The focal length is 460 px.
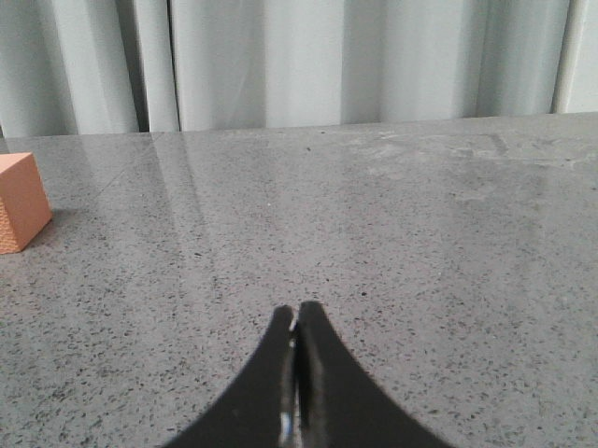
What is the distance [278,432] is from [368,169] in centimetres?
43.0

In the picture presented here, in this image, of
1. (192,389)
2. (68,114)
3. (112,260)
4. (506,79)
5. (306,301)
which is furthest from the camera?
(68,114)

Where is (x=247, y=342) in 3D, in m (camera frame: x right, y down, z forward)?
(-0.026, 0.068, 0.244)

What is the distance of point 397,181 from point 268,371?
0.38 metres

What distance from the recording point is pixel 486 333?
9.50 inches

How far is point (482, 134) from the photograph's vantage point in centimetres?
56.7

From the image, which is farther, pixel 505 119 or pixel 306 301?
pixel 505 119

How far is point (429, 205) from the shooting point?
0.39 meters

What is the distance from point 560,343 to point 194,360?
0.603 feet

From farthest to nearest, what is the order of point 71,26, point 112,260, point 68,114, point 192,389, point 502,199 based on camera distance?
point 68,114 → point 71,26 → point 502,199 → point 112,260 → point 192,389

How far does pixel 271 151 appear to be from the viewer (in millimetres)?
549

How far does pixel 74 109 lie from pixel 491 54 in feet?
1.94

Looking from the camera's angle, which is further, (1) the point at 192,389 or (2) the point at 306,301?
(2) the point at 306,301

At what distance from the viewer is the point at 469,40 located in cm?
61.4

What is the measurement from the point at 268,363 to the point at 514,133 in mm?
569

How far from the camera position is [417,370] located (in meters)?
0.22

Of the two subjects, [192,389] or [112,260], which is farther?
[112,260]

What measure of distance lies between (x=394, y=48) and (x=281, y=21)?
155 mm

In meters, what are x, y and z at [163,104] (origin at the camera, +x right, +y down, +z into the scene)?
(-0.185, -0.152, 0.642)

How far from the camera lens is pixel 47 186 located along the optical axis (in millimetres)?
479

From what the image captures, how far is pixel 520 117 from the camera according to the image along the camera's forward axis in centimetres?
63.6

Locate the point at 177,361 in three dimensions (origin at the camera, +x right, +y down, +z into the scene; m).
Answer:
(-0.060, 0.075, 0.234)

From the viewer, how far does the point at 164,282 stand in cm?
30.1
